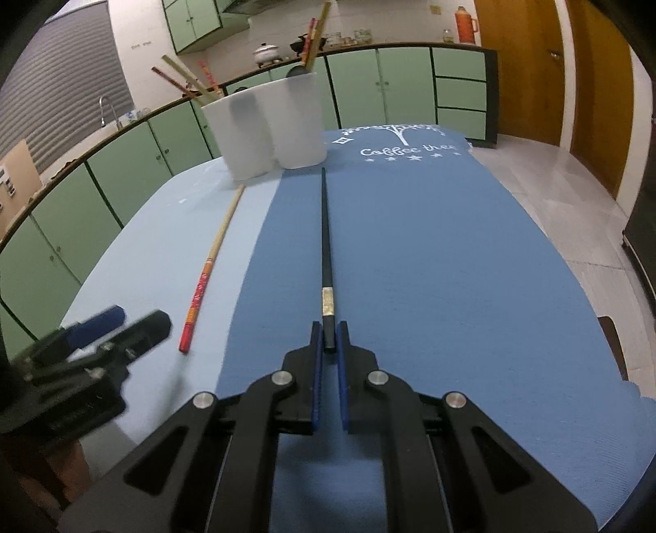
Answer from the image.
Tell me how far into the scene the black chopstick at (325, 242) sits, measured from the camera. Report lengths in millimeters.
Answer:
In camera coordinates, the black chopstick at (325, 242) has a depth of 185 mm.
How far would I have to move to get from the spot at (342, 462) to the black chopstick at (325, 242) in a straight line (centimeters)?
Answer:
Between the spot at (342, 462) and the black chopstick at (325, 242), the distance is 14.5 cm.
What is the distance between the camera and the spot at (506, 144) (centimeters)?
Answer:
The spot at (506, 144) has a depth from the camera of 151.7 cm.
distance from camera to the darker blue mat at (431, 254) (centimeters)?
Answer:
The darker blue mat at (431, 254) sits 16.4 cm from the camera.
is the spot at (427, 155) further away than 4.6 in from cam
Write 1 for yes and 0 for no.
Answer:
1
